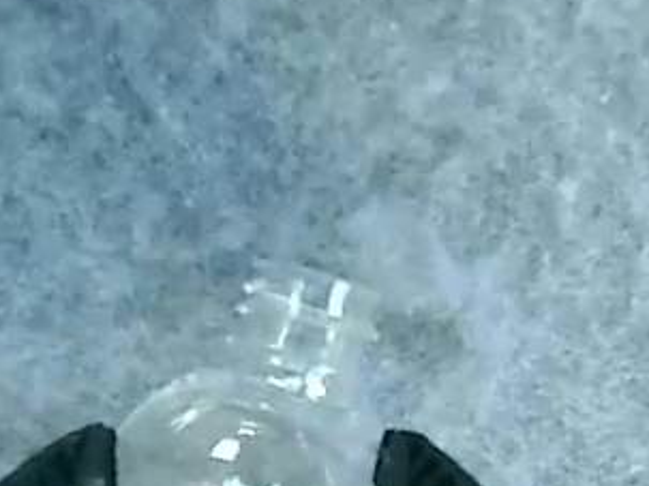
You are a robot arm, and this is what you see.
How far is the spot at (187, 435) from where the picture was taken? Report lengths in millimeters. 133 mm
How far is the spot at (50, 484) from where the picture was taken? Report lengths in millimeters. 106 mm
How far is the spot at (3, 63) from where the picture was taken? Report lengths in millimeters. 122 mm
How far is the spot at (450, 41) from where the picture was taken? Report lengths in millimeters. 128 mm
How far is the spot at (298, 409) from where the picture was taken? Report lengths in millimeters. 134 mm
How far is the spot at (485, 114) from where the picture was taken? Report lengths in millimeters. 131 mm
